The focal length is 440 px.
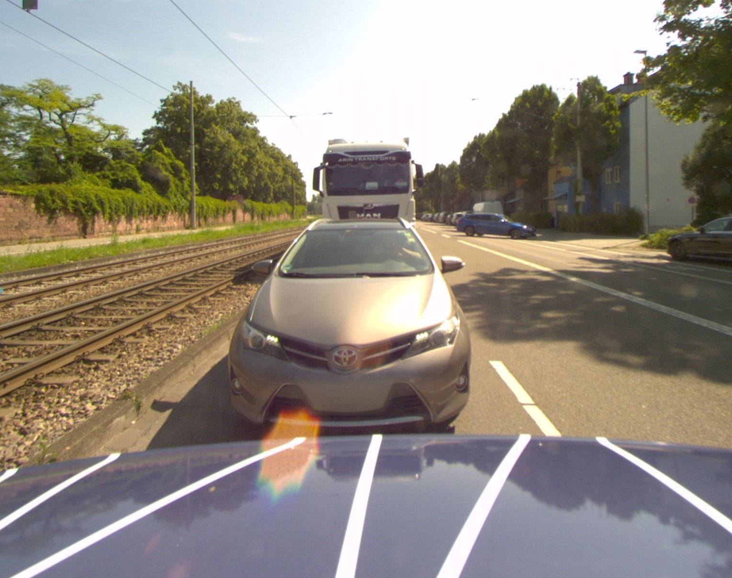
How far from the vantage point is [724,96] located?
490 inches

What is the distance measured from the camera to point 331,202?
36.5ft

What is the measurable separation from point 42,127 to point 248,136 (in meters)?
25.5

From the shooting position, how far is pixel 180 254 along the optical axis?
56.3ft

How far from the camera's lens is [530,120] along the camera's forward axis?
36892mm

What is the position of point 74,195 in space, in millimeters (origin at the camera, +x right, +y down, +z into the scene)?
(-13566, -4416, 20325)

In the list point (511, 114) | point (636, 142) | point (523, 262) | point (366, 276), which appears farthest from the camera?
point (511, 114)

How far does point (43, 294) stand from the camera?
32.2 feet

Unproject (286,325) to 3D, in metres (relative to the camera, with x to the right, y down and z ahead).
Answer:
(-0.56, 0.24, 3.23)

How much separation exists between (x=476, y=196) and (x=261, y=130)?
3691 centimetres

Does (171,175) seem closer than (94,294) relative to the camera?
No

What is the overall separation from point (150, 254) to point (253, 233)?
13367 millimetres

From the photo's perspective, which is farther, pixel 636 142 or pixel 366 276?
pixel 636 142

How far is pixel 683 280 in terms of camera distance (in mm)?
10178

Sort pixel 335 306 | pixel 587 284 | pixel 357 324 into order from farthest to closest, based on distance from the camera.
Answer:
pixel 587 284, pixel 335 306, pixel 357 324

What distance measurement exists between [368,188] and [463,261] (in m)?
4.51

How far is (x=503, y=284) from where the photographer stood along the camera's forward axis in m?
9.47

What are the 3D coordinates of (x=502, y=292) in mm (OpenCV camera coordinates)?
(2701, 42, 8664)

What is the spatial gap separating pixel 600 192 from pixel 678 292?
29.4 m

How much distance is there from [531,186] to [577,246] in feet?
85.8

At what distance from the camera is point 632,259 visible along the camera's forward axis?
49.1 ft

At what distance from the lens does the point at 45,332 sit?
649cm

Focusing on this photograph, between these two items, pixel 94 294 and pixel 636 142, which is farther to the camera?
pixel 636 142
